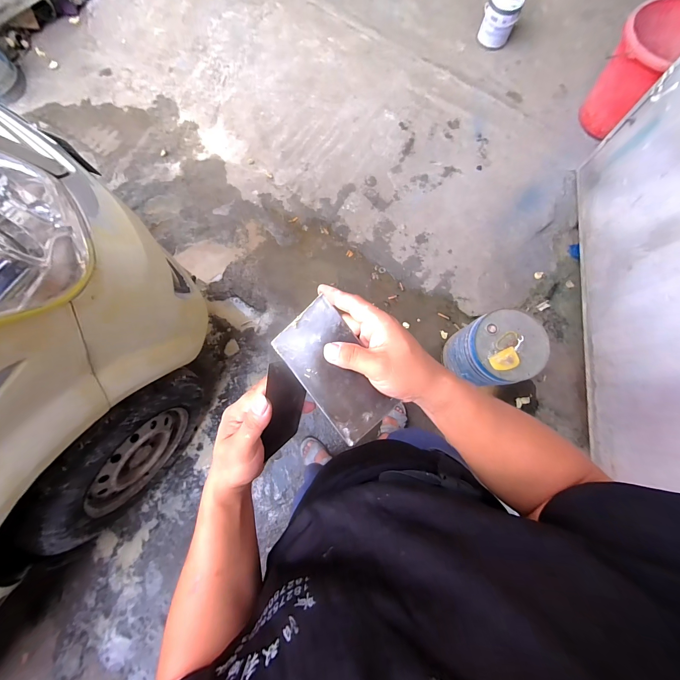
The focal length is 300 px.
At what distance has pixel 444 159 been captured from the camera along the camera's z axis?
149.3cm

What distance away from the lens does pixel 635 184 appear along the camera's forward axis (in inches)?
41.68

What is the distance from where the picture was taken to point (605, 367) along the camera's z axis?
113.4 cm

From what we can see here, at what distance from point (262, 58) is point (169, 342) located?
1.791 metres

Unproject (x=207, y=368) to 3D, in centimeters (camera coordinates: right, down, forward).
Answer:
(-61.5, 13.3, 140.3)

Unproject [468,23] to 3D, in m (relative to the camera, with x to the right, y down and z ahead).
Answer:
(0.719, -1.761, 1.687)

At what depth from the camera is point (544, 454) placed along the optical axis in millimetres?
302

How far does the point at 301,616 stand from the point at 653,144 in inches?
62.88

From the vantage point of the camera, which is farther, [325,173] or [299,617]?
[325,173]

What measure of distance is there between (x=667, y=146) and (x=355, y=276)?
1159 millimetres

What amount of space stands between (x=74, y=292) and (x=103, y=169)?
1.729m

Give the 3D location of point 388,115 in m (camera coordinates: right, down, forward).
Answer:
(0.247, -1.139, 1.538)

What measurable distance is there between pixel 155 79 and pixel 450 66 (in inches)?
66.24

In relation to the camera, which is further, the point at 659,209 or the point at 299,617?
the point at 659,209

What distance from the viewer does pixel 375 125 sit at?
1540 millimetres

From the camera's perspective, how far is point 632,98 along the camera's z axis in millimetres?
1210

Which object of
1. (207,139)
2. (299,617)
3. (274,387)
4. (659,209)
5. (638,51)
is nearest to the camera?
(299,617)

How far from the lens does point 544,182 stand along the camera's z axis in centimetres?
149.2

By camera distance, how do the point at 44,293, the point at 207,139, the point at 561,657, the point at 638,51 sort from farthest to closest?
1. the point at 207,139
2. the point at 638,51
3. the point at 44,293
4. the point at 561,657

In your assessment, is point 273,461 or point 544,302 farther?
point 544,302

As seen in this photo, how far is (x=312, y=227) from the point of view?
1.560 m

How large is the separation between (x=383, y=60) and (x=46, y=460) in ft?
7.066

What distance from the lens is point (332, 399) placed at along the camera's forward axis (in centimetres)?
29.3
